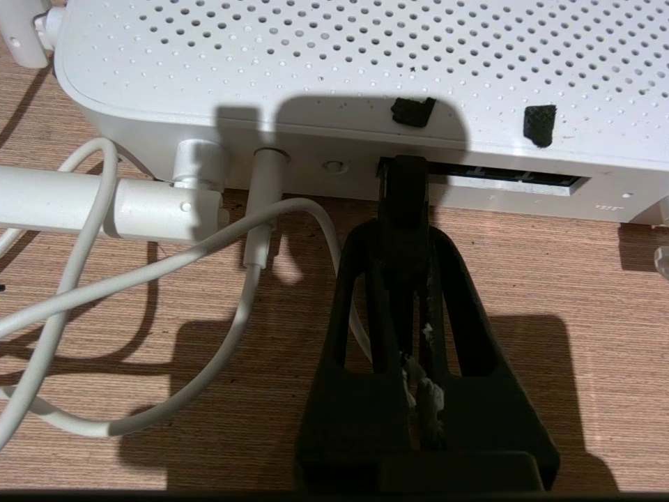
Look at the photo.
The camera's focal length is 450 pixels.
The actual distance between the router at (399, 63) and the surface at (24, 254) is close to 11.4 cm.
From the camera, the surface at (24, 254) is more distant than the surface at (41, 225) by 2.0 cm.
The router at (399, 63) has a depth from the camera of 10.6 cm.
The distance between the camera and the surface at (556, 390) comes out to 12.3 cm.
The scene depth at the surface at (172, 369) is 12.1 cm.
